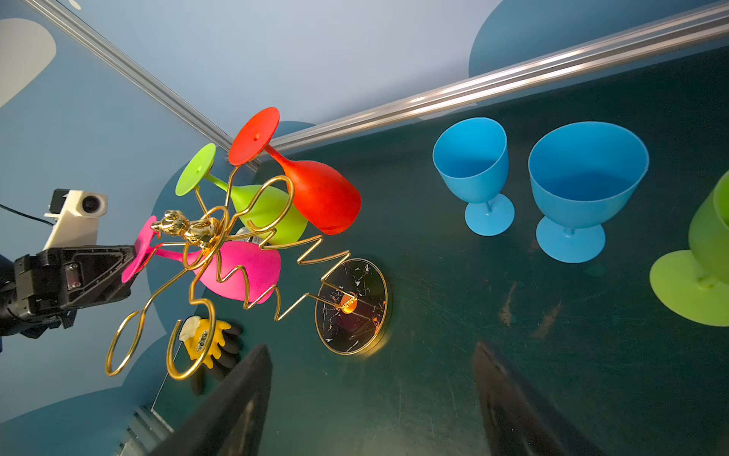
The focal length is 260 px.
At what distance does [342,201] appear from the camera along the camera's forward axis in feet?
1.16

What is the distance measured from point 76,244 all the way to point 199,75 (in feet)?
1.66

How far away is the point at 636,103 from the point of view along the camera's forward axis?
1.252ft

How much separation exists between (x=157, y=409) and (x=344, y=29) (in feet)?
3.00

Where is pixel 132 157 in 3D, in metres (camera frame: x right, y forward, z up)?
(-0.624, 0.681, 0.125)

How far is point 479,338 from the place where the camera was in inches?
13.90

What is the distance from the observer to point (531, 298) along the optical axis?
0.34 metres

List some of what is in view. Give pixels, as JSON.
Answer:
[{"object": "wine glass rack", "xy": [351, 306]}, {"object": "pink wine glass", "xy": [237, 278]}]

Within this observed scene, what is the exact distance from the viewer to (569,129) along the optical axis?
10.11 inches

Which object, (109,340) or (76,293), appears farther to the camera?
(109,340)

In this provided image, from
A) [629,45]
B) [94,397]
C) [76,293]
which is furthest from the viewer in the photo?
[94,397]

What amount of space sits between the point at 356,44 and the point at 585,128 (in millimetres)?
400

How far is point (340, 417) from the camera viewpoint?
0.40m

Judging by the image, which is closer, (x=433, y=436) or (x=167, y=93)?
(x=433, y=436)

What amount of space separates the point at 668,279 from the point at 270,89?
75.8cm

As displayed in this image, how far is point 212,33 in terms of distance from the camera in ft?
1.75

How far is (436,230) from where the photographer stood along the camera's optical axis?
45.7 cm

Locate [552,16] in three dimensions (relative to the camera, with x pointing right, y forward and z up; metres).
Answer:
(0.283, 0.389, 0.272)
